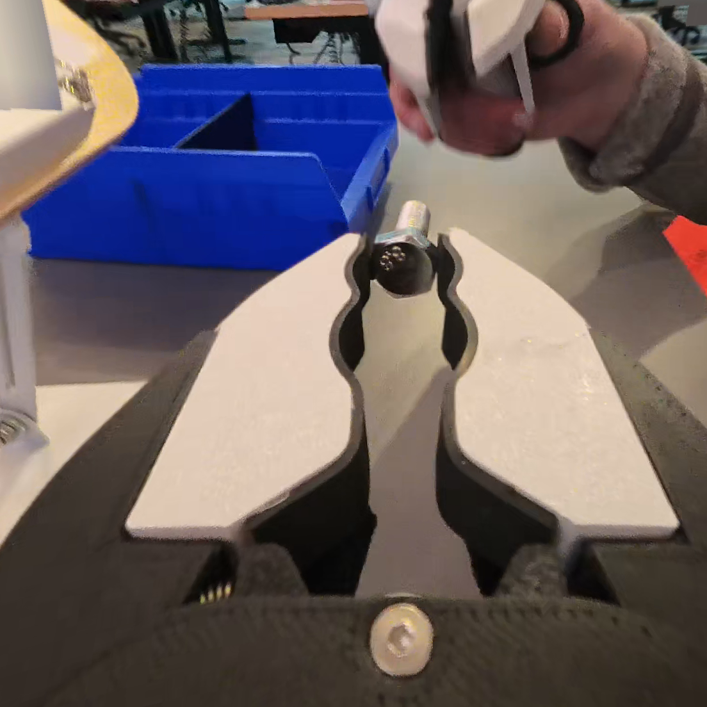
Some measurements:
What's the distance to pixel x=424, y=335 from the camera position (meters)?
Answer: 0.334 meters
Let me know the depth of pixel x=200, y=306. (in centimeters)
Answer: 38.0 centimeters
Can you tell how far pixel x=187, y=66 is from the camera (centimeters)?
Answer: 49.7 centimeters
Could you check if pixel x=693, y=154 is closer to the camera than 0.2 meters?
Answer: no
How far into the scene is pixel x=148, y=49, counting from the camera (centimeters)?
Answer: 420.6 centimeters
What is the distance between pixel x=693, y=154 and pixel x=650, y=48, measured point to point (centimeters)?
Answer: 9.1 centimeters
